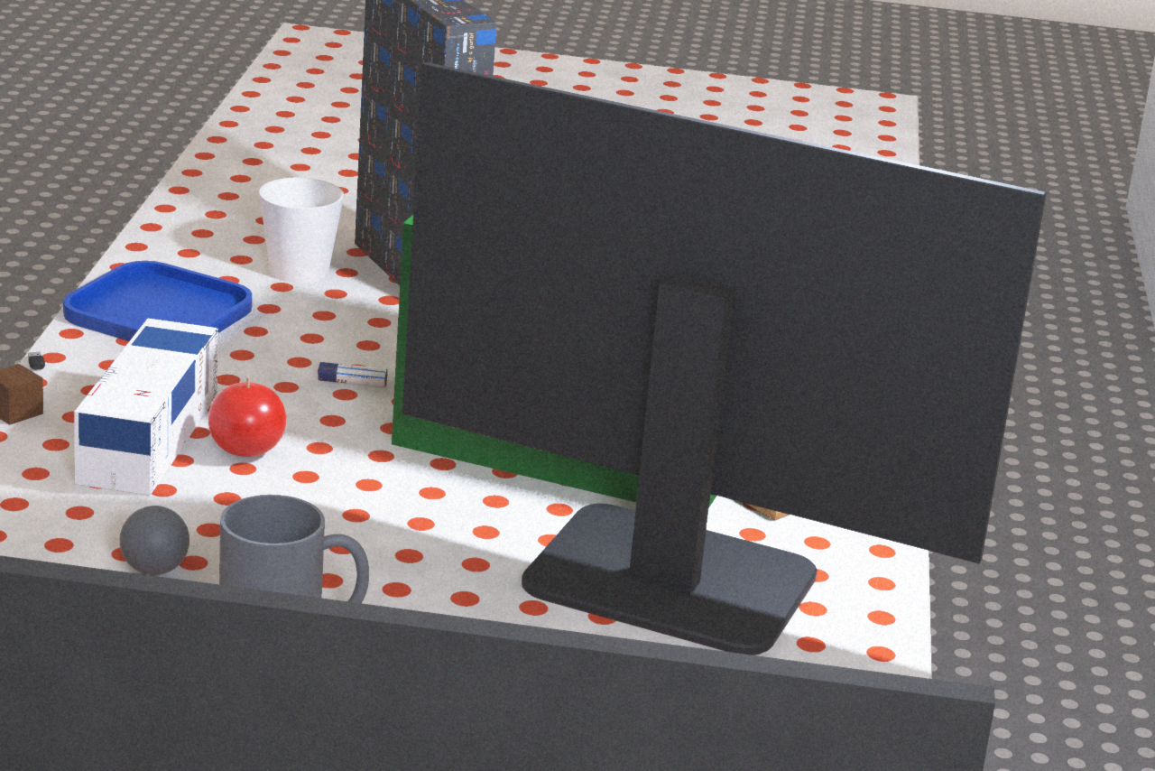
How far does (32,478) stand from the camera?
2.13 meters

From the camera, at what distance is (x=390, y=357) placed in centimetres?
241.2

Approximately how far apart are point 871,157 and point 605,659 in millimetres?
474

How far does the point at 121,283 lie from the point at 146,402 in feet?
1.36

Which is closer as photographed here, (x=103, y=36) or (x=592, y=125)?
(x=592, y=125)

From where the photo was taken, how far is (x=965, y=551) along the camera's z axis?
6.367 feet

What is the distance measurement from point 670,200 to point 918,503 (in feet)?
1.02

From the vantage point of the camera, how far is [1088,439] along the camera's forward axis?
4.30 meters

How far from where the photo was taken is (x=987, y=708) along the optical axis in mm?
1585

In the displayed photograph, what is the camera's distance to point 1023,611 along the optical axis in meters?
3.74

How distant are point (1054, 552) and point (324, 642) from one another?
8.122 feet

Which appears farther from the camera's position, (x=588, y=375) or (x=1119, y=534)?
(x=1119, y=534)

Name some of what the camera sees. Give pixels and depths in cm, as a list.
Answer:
- plug [36,360]: 232.2 cm
- cube [20,394]: 221.4 cm

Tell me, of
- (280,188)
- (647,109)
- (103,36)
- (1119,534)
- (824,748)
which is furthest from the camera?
(103,36)

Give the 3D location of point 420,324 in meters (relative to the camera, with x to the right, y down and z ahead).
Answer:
(-0.132, -0.051, 2.053)

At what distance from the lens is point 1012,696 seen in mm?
3515

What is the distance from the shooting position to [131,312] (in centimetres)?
244.8

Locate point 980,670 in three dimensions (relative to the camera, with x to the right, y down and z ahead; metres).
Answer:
(0.590, 0.417, 3.572)
